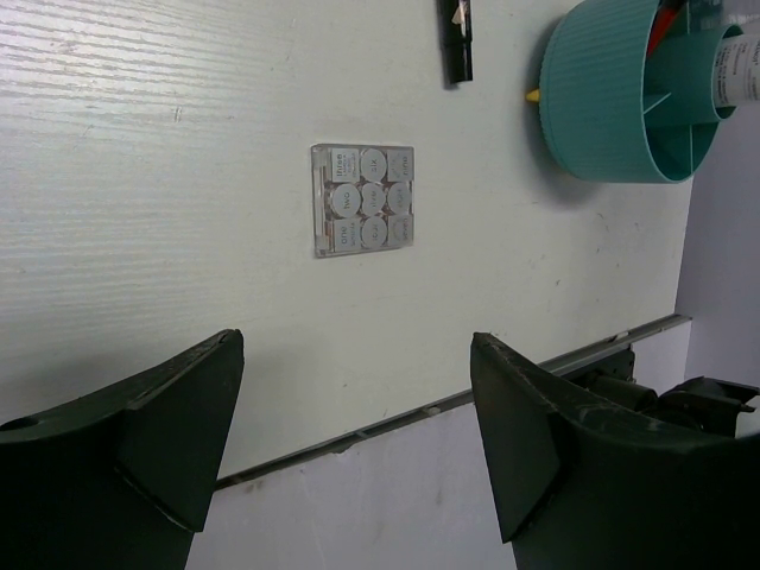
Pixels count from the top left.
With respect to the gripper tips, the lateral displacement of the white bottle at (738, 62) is 240 millimeters right.
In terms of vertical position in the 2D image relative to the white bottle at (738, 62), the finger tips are further down.
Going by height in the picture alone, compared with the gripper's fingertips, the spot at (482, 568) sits lower.
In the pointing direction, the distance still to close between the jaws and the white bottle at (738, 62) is 221 millimeters.
